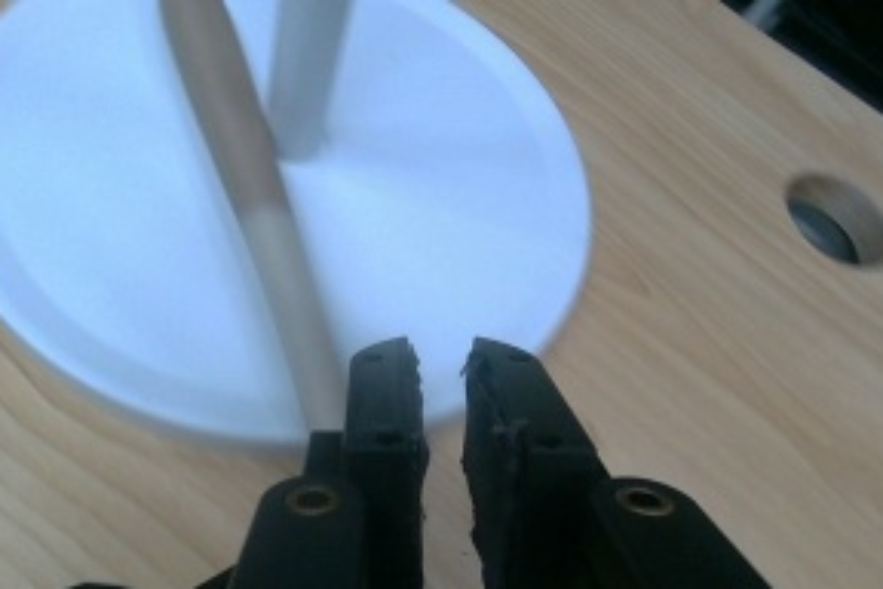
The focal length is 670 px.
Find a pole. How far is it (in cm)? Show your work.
Location: (308, 69)
Endpoints: (271, 69), (334, 83)
Span in pixels = sqrt((334 - 271)**2 + (83 - 69)**2) = 65 px
True span ~ 1.8 cm
Distance = focal length * true span / span in pixels = 670 * 1.8 / 65 = 18.6 cm
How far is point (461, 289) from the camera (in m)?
0.207
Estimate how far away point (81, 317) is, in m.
0.178
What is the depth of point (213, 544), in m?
0.169
